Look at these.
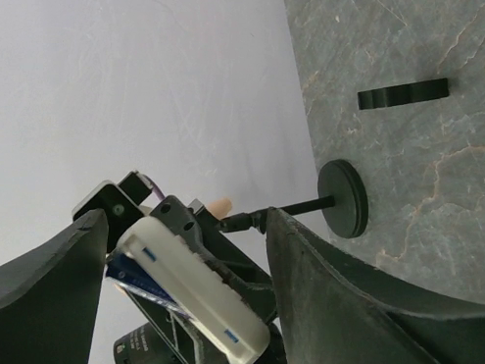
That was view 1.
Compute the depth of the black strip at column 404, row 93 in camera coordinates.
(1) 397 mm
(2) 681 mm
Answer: (1)
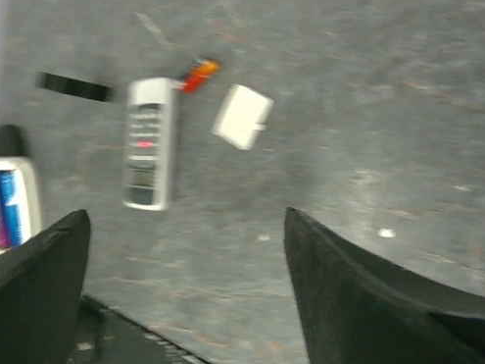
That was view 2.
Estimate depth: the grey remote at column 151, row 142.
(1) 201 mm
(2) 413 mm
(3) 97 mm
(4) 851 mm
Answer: (2)
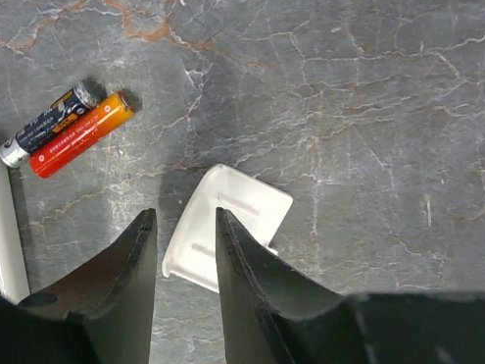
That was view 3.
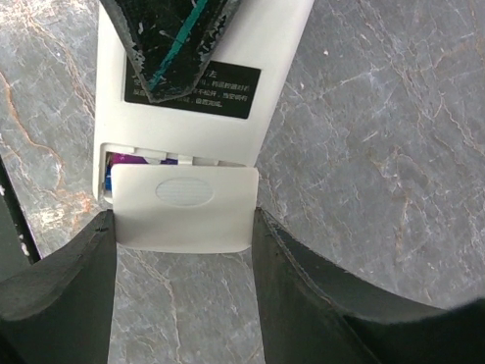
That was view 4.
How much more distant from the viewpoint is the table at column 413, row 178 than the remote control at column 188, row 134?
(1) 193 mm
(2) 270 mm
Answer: (1)
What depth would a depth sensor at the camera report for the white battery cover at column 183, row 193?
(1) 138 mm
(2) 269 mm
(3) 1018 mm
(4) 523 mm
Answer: (1)
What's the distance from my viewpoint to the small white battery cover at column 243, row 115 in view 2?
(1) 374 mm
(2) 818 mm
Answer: (1)
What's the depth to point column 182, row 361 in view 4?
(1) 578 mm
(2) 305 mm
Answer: (2)
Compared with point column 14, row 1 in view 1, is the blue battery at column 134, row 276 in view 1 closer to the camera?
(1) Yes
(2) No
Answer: (1)
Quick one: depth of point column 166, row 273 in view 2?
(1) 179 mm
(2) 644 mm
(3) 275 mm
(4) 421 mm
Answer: (4)
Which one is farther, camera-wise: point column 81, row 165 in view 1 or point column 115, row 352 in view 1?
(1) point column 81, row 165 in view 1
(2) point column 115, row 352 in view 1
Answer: (1)
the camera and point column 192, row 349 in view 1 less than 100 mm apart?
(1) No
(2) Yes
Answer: (1)
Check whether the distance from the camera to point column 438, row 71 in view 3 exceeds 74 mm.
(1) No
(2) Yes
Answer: (2)
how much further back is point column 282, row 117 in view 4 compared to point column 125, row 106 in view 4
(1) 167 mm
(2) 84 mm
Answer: (1)
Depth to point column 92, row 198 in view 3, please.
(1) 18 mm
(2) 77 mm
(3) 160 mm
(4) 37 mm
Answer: (3)
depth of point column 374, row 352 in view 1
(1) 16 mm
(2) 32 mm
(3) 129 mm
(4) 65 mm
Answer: (4)
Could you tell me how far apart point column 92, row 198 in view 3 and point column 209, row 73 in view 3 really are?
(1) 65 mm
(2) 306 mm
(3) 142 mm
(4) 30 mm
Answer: (1)
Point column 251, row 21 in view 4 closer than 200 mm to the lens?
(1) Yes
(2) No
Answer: (1)
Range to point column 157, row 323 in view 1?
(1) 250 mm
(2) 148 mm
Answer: (1)
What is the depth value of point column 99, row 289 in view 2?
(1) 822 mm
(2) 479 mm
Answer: (2)
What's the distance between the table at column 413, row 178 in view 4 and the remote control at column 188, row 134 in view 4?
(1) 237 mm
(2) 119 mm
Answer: (1)
